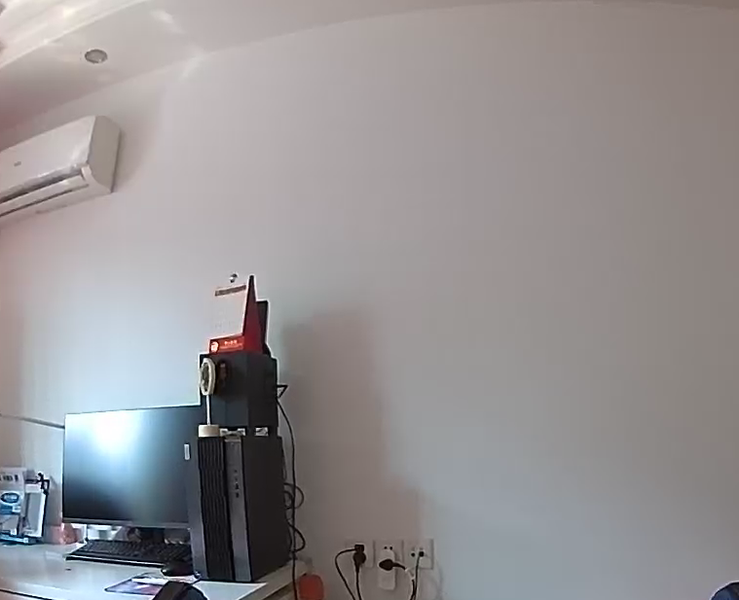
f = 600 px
Prompt: Is the spot at pixel [527, 465] or is the spot at pixel [491, 86] the farther one from the camera?
Response: Comparing how far the spot at pixel [527, 465] and the spot at pixel [491, 86] are from the camera, the farther is the spot at pixel [491, 86].

Prompt: How far does the spot at pixel [589, 201] lie from the point of view of this shot?
Response: From the lens, the spot at pixel [589, 201] is about 1.74 meters away.

Prompt: what is distance of the spot at pixel [125, 286] to the camera
Response: Looking through the camera, the spot at pixel [125, 286] is about 2.06 meters away.

Prompt: Quick one: depth of the spot at pixel [16, 63]?
Response: In this image, the depth of the spot at pixel [16, 63] is roughly 2.07 meters.

Prompt: What's the length of the vector from the spot at pixel [16, 63] to the spot at pixel [261, 17]?
Response: The 3D distance between the spot at pixel [16, 63] and the spot at pixel [261, 17] comes to 1.07 meters.

Prompt: So how far away from us is the spot at pixel [261, 17] in this picture?
Response: The camera is separated from the spot at pixel [261, 17] by 2.06 meters.

Prompt: From the camera's point of view, is the spot at pixel [148, 480] more than 1 meter away?
Response: yes

